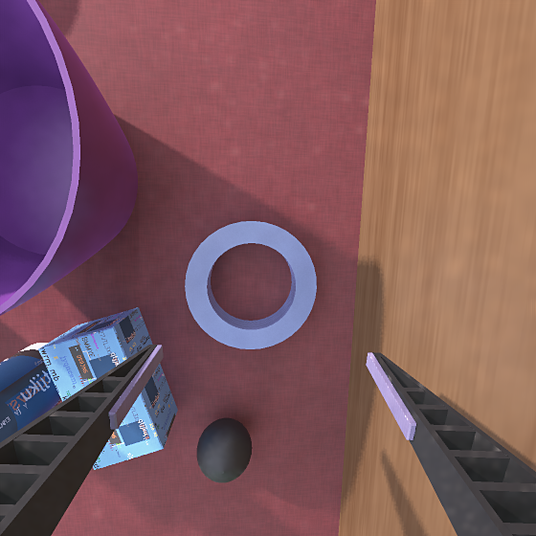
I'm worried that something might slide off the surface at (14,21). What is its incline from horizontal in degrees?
roughly 79°

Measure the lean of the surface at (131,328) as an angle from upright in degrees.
roughly 0°

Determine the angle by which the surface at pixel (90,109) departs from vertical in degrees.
roughly 7°

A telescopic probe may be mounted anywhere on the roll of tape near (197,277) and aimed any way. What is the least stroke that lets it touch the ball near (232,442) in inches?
roughly 2.9 inches

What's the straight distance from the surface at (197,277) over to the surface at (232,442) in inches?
roughly 5.8 inches

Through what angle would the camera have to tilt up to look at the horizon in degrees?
roughly 80°

